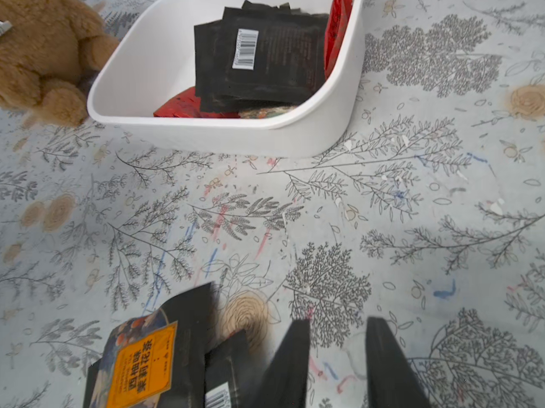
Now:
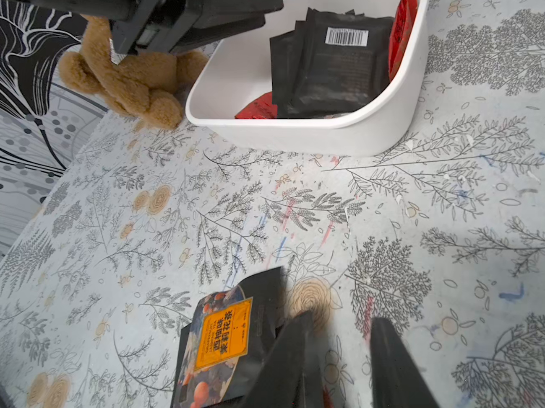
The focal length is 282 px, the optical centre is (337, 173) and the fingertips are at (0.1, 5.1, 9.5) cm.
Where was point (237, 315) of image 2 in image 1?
[159, 344]
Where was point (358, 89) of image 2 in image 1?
[294, 86]
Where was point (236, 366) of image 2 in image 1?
[157, 405]
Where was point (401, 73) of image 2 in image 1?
[338, 71]
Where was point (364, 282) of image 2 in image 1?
[303, 291]
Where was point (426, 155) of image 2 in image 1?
[364, 156]
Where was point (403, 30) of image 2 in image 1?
[338, 26]
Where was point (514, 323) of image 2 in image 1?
[447, 320]
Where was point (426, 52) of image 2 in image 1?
[363, 50]
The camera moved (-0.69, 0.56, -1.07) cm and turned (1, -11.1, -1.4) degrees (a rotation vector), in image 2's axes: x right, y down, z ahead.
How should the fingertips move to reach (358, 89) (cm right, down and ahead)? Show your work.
In image 1: (294, 86)
Lens distortion: small
Without the rotation = (294, 86) rotated by (-1, 11.1, 1.4) degrees = (351, 92)
Disparity in x = 351 - 358 = -7 px, too small to triangulate
Depth ~ 23.0 cm
Right of the camera ~ 1.7 cm
Down from the camera ~ -6.4 cm
Offset = (right, down, depth) - fingertips = (1.7, -6.4, 23.0) - (0.1, 5.1, 9.5) = (1.6, -11.5, 13.5) cm
Would closing now pinch that exact spot? no
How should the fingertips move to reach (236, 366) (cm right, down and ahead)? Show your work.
In image 1: (157, 405)
Lens distortion: small
Without the rotation = (157, 405) rotated by (-1, 11.1, 1.4) degrees = (219, 387)
Disparity in y = 387 - 366 = 21 px
Pixels from centre = 387 - 173 = 214 px
Depth = (focal length * move down - pixels from centre * move ahead) / disparity = (282 * 0.56 - 214 * (-1.07)) / 21 = (157.92 - (-228.98)) / 21 = 386.9 / 21 = 18.4 cm
Right of the camera ~ -6.6 cm
Down from the camera ~ 11.8 cm
Offset = (right, down, depth) - fingertips = (-6.6, 11.8, 18.4) - (0.1, 5.1, 9.5) = (-6.7, 6.7, 8.9) cm
Would closing now pinch that exact spot? no
